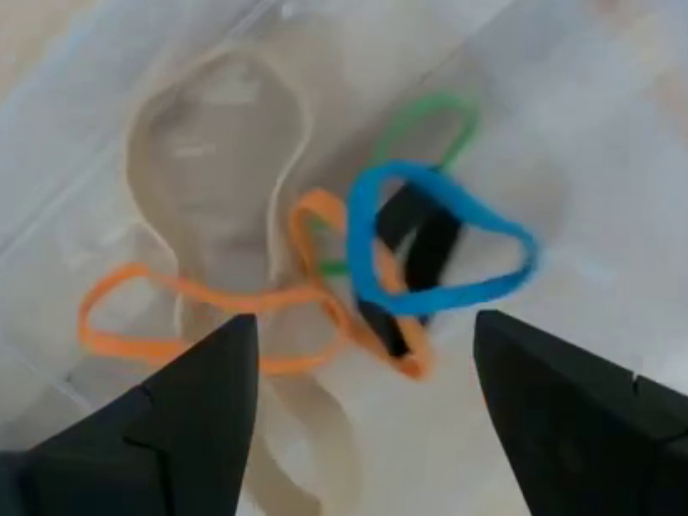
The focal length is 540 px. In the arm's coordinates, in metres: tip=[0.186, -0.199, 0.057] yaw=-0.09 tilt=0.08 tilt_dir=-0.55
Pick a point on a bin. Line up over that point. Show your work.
Bin: pixel (27, 179)
Spot straight below the gripper: (336, 233)
Offset right in the image ≈ -0.093 m
Offset up in the image ≈ 0.013 m
Image right, in the arm's axes = (cos(yaw), sin(yaw)) = (cos(-0.09), sin(-0.09)) = (0.996, -0.090)
Image up, in the arm's axes = (-sin(yaw), cos(yaw)) = (0.090, 0.996)
Move = offset right × image right + offset up × image up = -0.093 × (0.996, -0.090) + 0.013 × (0.090, 0.996) = (-0.091, 0.021) m
Goal = tip + move = (0.186, -0.199) + (-0.091, 0.021) = (0.095, -0.178) m
Length of the move = √((-0.091)² + 0.021²) = 0.093 m
Lined up to begin with (within 0.02 m)? 0.093 ≥ 0.02, so no
